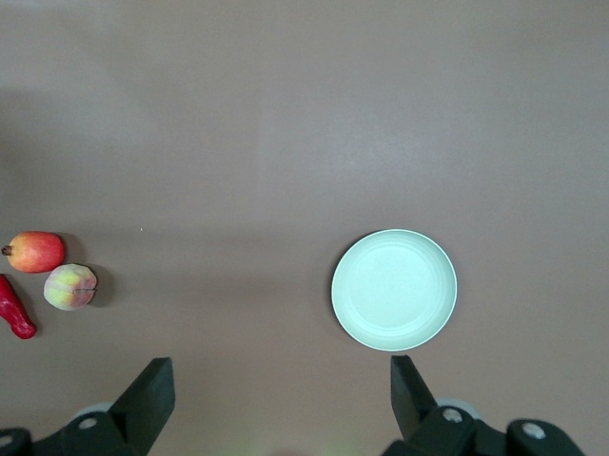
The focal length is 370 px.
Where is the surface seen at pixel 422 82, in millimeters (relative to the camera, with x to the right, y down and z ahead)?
(199, -253, 627)

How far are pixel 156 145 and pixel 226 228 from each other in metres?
0.191

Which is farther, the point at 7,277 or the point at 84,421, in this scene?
the point at 7,277

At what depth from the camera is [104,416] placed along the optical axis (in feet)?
0.354

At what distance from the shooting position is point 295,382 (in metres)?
0.702

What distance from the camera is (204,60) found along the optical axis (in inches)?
24.72

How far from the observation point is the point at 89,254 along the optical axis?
67.6 centimetres

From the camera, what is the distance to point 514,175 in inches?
25.41

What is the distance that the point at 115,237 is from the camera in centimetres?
67.1

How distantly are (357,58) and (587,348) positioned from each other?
0.681 meters

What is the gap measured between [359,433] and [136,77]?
0.777 m

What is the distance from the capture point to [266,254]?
0.671 meters

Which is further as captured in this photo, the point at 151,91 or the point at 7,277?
the point at 7,277

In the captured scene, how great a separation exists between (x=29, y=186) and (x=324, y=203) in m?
0.535

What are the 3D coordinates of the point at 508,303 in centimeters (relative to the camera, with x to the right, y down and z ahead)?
(37.3, 13.7, 67.5)

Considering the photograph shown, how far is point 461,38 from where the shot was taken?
0.617 metres

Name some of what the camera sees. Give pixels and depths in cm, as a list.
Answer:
- mint plate (395,290): 67.0 cm
